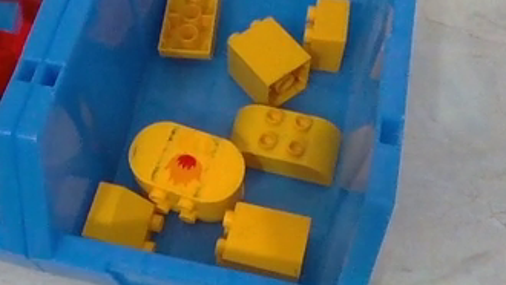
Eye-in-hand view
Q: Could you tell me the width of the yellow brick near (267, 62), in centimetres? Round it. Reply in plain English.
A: The yellow brick near (267, 62) has a width of 5 centimetres.
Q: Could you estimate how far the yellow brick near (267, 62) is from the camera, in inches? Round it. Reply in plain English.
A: The camera is separated from the yellow brick near (267, 62) by 14 inches.
